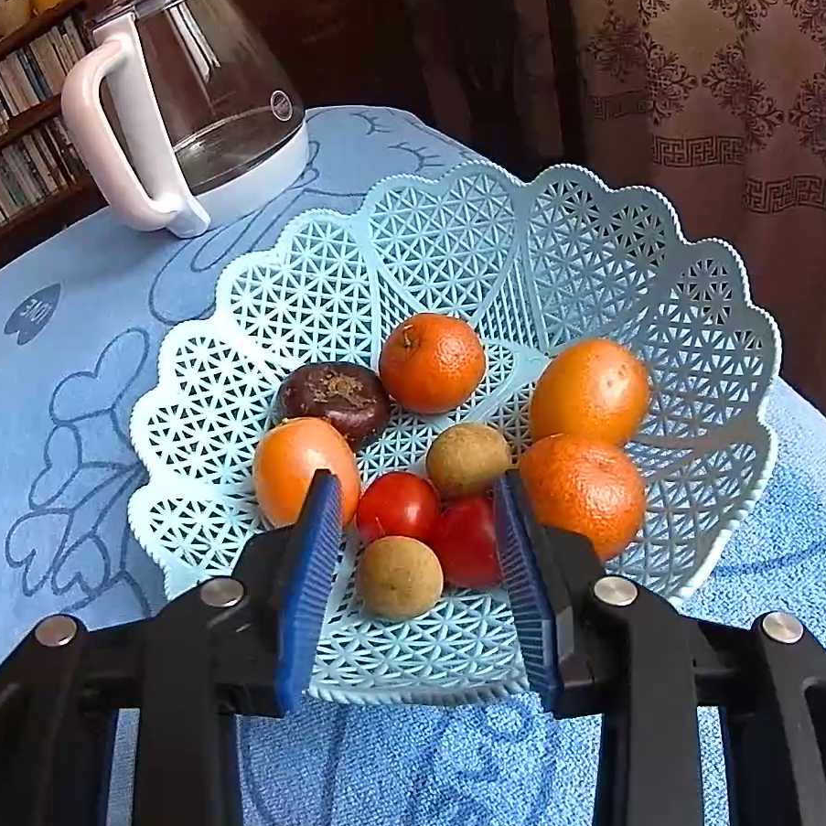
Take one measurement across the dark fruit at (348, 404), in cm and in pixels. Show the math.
Real size: about 4.4 cm
Edge pixels: (282, 382), (391, 419)
Size in pixels = sqrt((391 - 282)^2 + (419 - 382)^2) = 115 px
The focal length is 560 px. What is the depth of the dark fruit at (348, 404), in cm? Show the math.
Depth = focal length * real size / size in pixels = 560 * 4.4 / 115 = 21.4 cm
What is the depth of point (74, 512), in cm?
22.7
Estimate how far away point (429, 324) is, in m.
0.207
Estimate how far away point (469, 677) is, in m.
0.108
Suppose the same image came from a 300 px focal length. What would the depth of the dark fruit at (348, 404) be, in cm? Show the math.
Depth = focal length * real size / size in pixels = 300 * 4.4 / 115 = 11.5 cm
